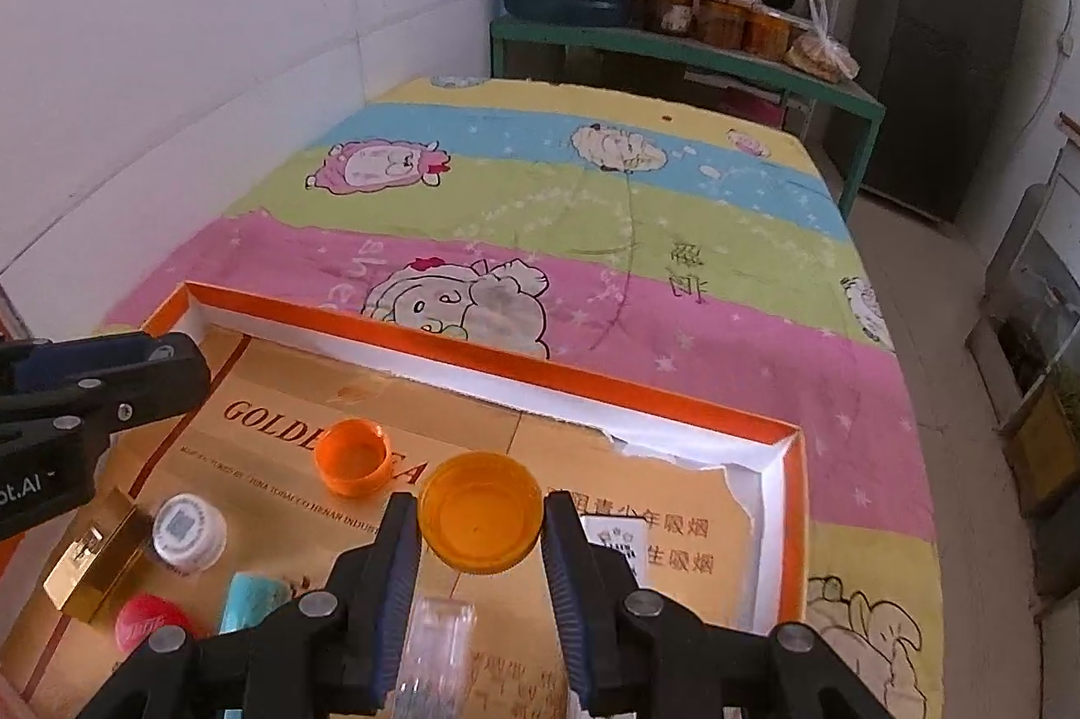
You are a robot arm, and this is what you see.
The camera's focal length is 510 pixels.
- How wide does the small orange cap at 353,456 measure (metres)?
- Roughly 0.031 m.
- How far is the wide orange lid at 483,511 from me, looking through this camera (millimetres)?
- Roughly 118 mm.
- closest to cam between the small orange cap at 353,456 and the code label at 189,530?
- The code label.
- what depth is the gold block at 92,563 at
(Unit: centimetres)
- Roughly 14.6 cm.
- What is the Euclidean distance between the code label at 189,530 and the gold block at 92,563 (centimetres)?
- Roughly 4.9 cm.
